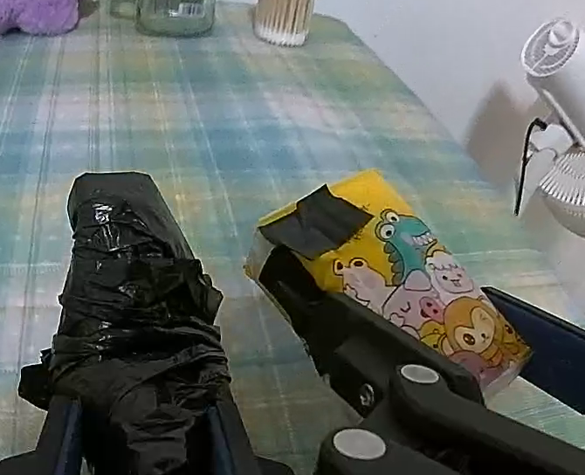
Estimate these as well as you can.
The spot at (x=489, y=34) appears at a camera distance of 70.6 cm.
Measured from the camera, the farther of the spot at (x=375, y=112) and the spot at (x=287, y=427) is the spot at (x=375, y=112).
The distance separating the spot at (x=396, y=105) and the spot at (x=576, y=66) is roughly 28.5 cm.
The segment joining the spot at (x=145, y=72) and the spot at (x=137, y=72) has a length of 0.6 cm.
